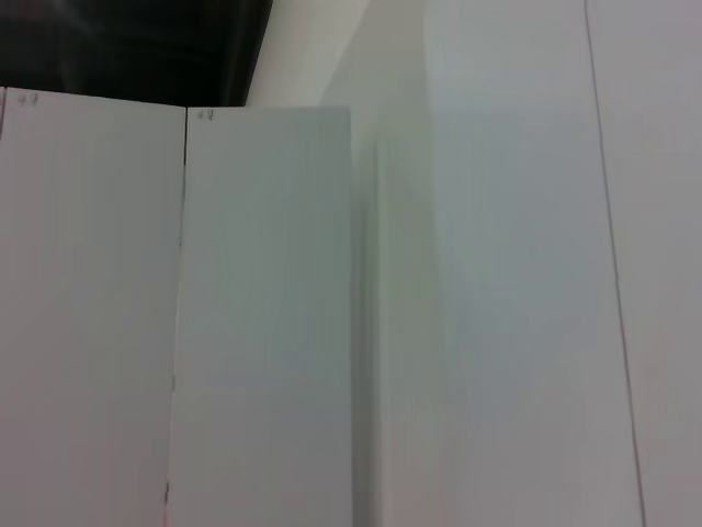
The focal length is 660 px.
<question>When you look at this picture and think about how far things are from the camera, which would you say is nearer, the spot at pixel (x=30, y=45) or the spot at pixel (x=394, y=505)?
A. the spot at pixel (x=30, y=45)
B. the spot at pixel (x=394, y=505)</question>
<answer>B. the spot at pixel (x=394, y=505)</answer>
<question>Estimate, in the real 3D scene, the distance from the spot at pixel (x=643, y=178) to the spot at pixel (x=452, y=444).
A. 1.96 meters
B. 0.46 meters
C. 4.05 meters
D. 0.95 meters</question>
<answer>B. 0.46 meters</answer>
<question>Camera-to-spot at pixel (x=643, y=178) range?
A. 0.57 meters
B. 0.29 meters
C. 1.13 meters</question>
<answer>A. 0.57 meters</answer>
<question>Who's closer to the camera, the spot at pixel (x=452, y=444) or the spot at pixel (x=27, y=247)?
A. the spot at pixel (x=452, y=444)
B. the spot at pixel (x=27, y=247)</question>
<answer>A. the spot at pixel (x=452, y=444)</answer>
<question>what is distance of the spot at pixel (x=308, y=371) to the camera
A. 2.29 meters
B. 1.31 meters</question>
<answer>B. 1.31 meters</answer>
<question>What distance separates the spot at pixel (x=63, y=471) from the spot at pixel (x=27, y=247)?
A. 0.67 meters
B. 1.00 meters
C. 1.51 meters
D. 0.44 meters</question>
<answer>D. 0.44 meters</answer>
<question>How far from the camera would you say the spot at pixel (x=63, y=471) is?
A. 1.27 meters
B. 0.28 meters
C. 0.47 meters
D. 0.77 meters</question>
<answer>A. 1.27 meters</answer>
